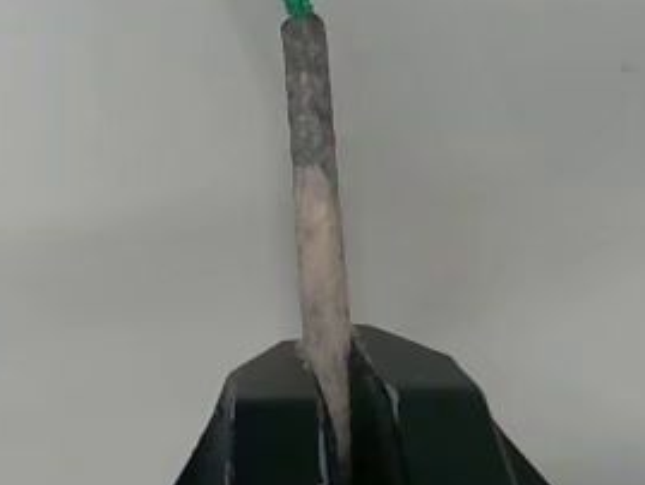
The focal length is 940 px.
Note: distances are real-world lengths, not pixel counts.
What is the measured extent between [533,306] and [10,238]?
0.07 m

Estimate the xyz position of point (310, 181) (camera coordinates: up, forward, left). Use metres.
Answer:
(0.007, 0.115, 0.002)

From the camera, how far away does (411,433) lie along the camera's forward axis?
7.3 centimetres

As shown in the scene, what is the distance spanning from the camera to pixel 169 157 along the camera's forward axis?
0.423 feet

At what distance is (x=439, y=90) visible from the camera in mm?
134

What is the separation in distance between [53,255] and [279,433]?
61mm

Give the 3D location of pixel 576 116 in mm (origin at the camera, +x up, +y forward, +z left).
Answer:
(17, 136, -35)

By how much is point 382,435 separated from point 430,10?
82 millimetres

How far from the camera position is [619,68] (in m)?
0.14

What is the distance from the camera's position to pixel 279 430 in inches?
2.88

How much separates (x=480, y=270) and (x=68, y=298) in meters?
0.05

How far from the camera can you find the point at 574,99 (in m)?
0.14

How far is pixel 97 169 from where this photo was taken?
5.04 inches

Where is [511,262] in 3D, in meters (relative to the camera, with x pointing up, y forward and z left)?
(-0.003, 0.124, -0.024)

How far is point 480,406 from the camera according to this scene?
7.6 centimetres

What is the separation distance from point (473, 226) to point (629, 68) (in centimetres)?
3.8

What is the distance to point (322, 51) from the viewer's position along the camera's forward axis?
127 mm
